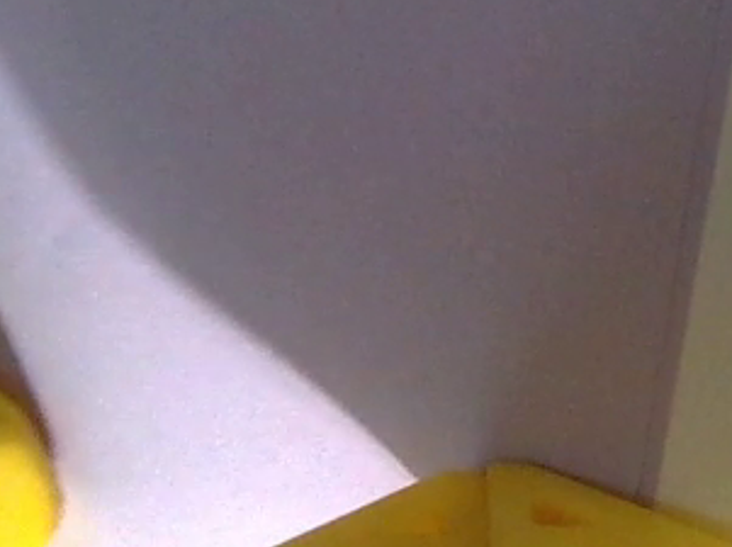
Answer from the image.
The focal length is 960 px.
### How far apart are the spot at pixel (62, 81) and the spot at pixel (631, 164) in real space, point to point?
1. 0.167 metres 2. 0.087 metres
2

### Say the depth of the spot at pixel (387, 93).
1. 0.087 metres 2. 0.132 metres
1

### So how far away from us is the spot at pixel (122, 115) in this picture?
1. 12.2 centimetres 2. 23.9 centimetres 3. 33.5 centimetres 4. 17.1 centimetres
1

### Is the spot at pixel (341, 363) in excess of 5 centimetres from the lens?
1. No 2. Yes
2

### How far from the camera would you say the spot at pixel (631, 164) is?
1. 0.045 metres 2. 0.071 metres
2

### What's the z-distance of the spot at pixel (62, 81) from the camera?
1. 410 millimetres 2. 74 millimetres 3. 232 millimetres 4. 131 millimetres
4

